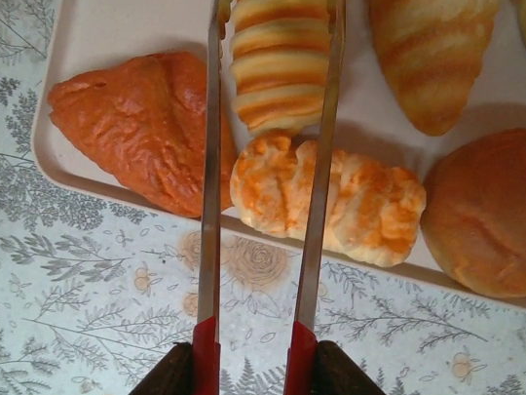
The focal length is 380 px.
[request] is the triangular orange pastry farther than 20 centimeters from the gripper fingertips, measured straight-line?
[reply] no
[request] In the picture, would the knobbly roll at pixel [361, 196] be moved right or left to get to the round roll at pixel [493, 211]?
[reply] right
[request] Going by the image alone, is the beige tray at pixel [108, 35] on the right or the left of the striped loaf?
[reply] left
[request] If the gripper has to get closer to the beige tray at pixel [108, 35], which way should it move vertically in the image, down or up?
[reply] up
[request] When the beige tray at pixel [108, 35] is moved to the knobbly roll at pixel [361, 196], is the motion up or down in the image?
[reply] down
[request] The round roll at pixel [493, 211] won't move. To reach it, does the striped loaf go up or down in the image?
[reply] down
